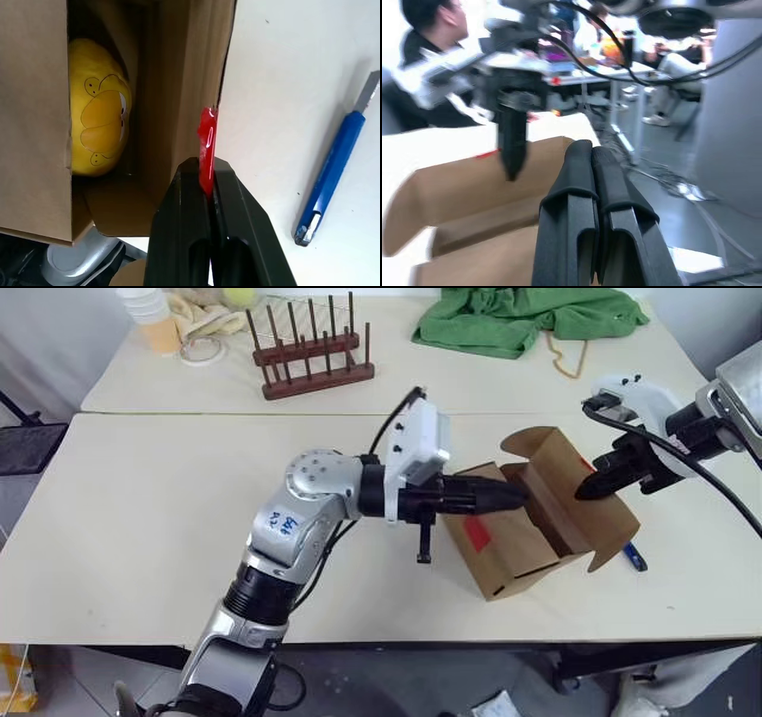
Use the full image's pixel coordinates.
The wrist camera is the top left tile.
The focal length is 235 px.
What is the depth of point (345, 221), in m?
0.208
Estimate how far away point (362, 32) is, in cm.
17.3
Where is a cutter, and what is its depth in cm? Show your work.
Location: (334, 173)
Edge pixels: (299, 244), (376, 70)
Span in pixels = √((376 - 299)² + (244 - 70)²) = 190 px
Real span ≈ 15.6 cm
Distance from the camera = focal length · real span / span in pixels = 235 · 15.6 / 190 = 19.3 cm
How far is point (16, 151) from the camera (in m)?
0.094
